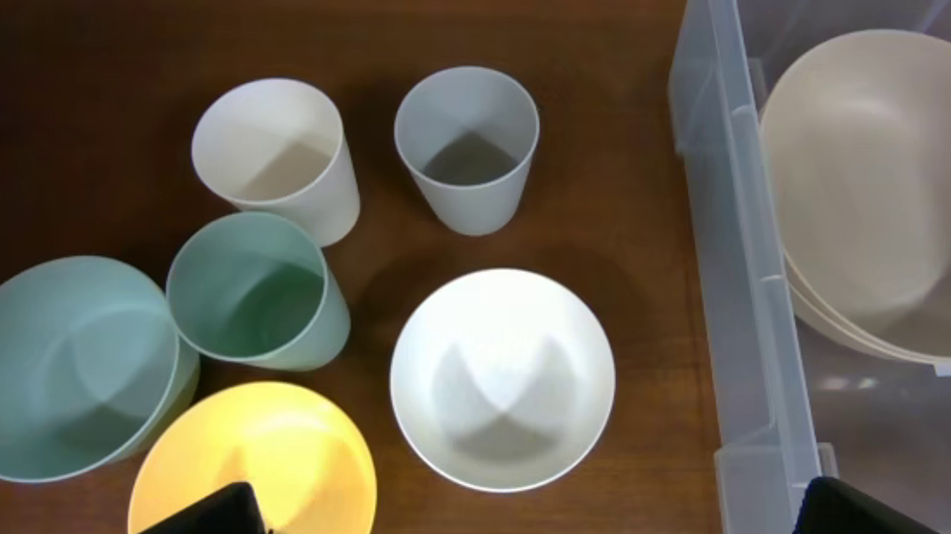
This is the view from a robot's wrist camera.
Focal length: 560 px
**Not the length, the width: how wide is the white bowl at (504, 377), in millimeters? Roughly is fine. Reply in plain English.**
Probably around 122 mm.

